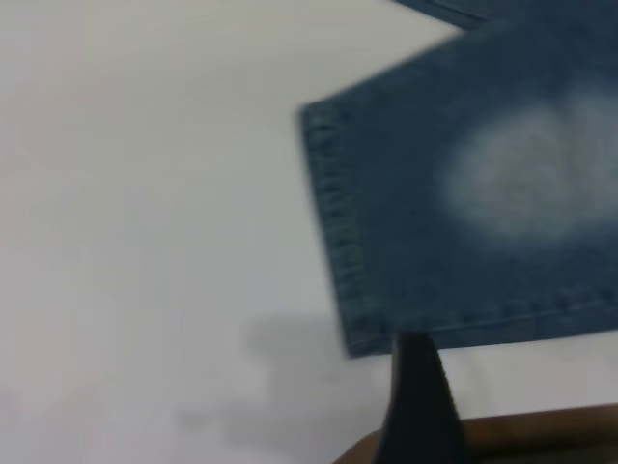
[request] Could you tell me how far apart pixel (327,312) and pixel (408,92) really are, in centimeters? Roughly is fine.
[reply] 16
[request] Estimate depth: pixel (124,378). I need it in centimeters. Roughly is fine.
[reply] 38
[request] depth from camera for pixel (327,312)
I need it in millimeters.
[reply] 378
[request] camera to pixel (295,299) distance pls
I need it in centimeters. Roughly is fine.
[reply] 38
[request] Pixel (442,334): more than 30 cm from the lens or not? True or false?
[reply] true
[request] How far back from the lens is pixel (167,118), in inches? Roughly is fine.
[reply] 17
